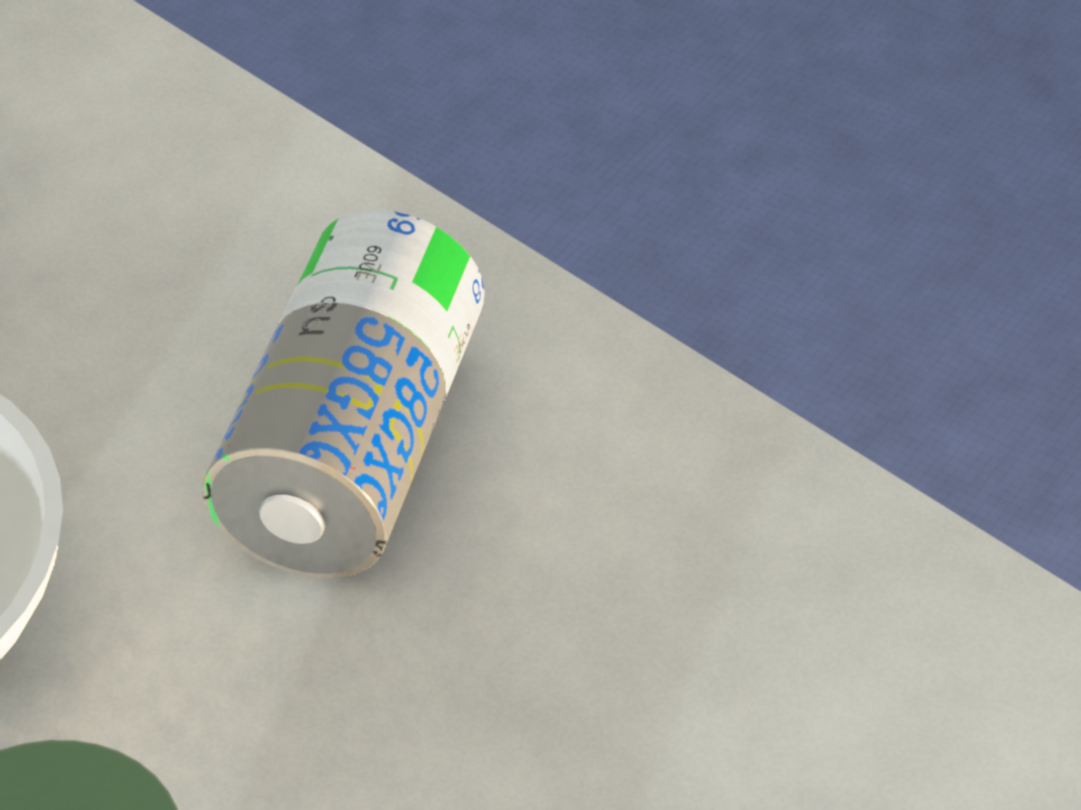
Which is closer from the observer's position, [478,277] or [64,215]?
[478,277]

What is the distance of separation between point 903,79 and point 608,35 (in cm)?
31.1

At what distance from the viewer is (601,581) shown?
0.435 m

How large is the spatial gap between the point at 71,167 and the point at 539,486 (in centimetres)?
13.2

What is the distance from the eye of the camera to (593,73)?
257.8cm

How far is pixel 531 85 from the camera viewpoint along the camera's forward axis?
101.13 inches

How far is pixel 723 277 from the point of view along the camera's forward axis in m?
2.364

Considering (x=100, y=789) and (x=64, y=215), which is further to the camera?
(x=64, y=215)

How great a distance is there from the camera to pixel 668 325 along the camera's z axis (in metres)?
2.323

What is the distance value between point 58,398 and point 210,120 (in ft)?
0.270

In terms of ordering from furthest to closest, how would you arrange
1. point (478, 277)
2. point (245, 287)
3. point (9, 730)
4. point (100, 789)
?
point (245, 287) → point (478, 277) → point (9, 730) → point (100, 789)

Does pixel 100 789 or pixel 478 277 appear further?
pixel 478 277

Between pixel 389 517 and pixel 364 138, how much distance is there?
2.122 m

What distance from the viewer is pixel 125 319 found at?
48.4 centimetres

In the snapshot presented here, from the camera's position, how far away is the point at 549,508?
447mm

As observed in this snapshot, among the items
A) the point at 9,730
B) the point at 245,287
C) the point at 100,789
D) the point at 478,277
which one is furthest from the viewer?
the point at 245,287

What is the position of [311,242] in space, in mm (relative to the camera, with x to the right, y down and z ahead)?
(-46, -32, 497)

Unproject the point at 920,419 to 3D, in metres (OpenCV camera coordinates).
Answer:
(0.339, 0.013, 2.231)

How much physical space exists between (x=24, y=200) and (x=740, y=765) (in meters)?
0.198

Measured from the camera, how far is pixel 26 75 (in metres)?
0.536

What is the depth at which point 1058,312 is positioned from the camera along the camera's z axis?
91.21 inches

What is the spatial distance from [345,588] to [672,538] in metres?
0.058

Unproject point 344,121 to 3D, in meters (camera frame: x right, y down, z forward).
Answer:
(-0.199, -0.288, 2.539)
